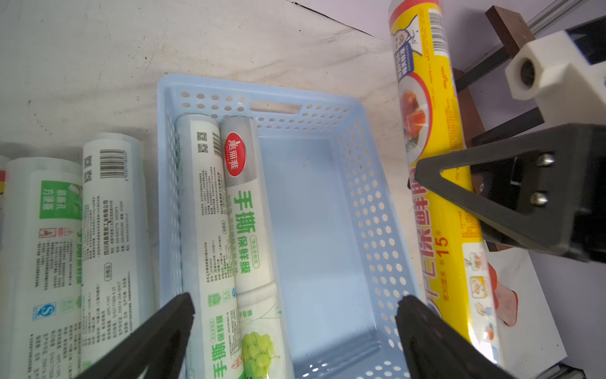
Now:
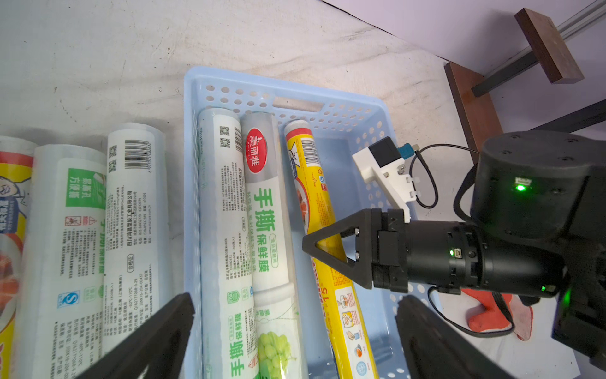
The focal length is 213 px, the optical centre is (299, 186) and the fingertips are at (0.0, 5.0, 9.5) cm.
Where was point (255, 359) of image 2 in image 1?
[239, 360]
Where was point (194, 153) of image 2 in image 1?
[170, 160]
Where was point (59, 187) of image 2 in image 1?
[32, 200]
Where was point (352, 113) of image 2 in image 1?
[330, 113]
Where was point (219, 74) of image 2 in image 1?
[193, 81]
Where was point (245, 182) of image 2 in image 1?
[225, 185]
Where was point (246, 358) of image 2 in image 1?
[229, 359]
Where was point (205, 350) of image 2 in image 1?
[188, 354]
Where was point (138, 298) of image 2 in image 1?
[117, 306]
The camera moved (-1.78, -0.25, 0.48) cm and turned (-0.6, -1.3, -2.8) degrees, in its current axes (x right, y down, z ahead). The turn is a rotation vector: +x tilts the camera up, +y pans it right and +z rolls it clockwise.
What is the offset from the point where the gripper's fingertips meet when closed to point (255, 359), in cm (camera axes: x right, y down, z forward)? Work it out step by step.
In image 1: (239, 360)
Lens distortion: small
Without the rotation = (239, 360) rotated by (0.6, 1.3, 2.8) degrees = (236, 352)
Disparity in x = 236 - 255 = -19 px
Pixels from centre = 236 - 299 = -63 px
Depth = (focal length * move right - pixels from centre * move ahead) / disparity = (213 * (-1.78) - (-63) * 0.48) / (-19) = (-379.14 - (-30.24)) / (-19) = -348.9 / (-19) = 18.4 cm
Right of the camera ≈ -3.7 cm
Down from the camera ≈ 14.1 cm
From the fingertips = (right, down, depth) - fingertips = (-3.7, 14.1, 18.4) - (0.0, 5.0, 9.5) = (-3.7, 9.1, 8.9) cm
If I closed now, would that point be between the fingertips? no
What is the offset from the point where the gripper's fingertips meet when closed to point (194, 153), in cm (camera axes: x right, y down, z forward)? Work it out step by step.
In image 1: (170, 160)
Lens distortion: small
Without the rotation = (170, 160) rotated by (0.6, 1.3, 2.8) degrees = (178, 152)
Disparity in x = 178 - 194 = -16 px
Pixels from centre = 178 - 299 = -121 px
Depth = (focal length * move right - pixels from centre * move ahead) / disparity = (213 * (-1.78) - (-121) * 0.48) / (-16) = (-379.14 - (-58.08)) / (-16) = -321.06 / (-16) = 20.1 cm
Right of the camera ≈ -9.9 cm
Down from the camera ≈ -2.9 cm
From the fingertips = (right, down, depth) - fingertips = (-9.9, -2.9, 20.1) - (0.0, 5.0, 9.5) = (-9.9, -7.9, 10.6) cm
If I closed now, would that point be between the fingertips? no
